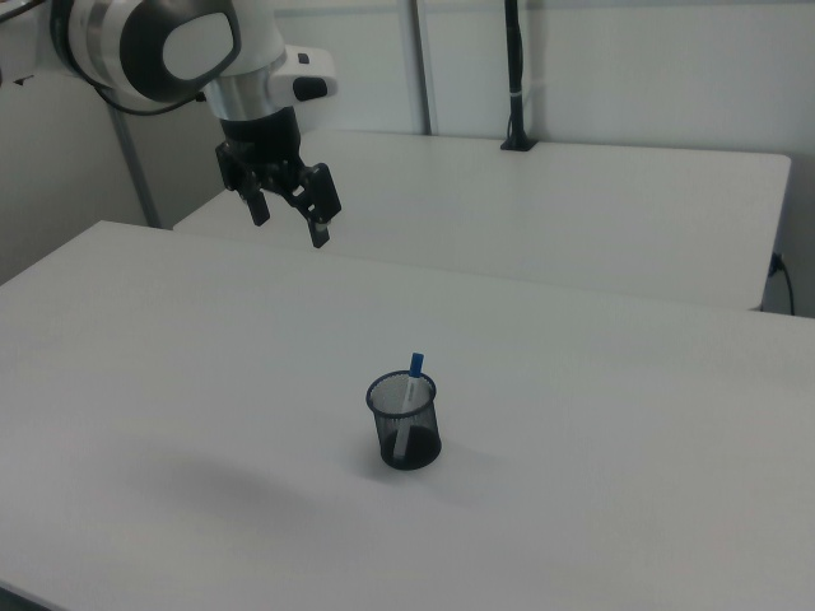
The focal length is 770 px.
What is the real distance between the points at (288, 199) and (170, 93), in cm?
20.1
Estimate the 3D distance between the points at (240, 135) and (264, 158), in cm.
3.3
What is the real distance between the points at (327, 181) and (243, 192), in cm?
12.3
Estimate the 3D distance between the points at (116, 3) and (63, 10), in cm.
6.4
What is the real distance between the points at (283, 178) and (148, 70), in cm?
21.4
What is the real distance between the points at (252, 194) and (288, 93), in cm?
17.3
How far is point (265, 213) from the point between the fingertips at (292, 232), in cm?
4.6
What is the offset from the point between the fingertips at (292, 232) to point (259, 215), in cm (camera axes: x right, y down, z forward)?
-4.0, -2.0, 1.0
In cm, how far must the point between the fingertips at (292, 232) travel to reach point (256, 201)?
5.4
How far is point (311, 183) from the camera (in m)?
0.792
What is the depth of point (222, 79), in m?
0.717
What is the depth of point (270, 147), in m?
0.776
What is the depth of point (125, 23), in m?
0.610
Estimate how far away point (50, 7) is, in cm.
65.7
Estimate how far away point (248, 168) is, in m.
0.840
